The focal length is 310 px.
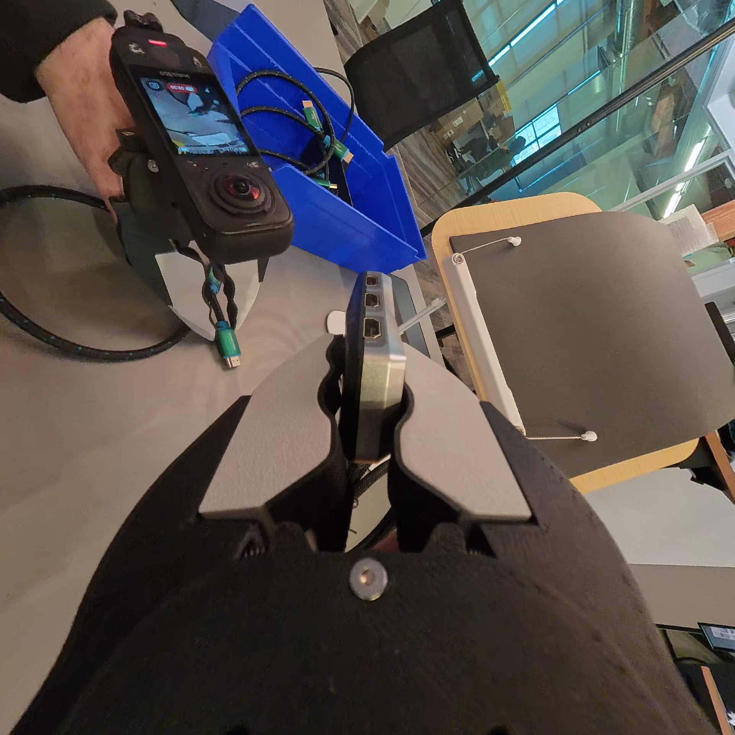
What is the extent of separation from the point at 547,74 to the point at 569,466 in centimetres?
663.5

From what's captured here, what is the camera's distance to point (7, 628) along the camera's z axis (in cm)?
14.9

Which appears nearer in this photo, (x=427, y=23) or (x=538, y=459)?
(x=538, y=459)

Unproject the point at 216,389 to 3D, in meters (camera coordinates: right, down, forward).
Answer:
(-0.131, 0.019, 0.267)

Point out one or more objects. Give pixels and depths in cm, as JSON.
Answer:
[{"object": "HDMI switch", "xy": [371, 381], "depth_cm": 8.6}, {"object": "blue bin", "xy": [358, 231], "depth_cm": 39.6}]

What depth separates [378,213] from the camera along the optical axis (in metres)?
0.553

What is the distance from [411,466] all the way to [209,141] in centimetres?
16.2

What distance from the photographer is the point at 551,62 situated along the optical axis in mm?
4529

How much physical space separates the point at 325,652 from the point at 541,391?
0.340m

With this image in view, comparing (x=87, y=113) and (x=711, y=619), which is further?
(x=711, y=619)

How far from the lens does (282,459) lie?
0.241 feet

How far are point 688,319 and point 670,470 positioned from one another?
4306mm

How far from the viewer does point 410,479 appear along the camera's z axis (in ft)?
0.228

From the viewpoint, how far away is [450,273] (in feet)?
1.112

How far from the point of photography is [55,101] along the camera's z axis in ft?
0.546

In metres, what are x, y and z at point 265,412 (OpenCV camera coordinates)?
(-0.029, 0.013, 0.087)

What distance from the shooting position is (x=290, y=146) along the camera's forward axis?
0.462 meters
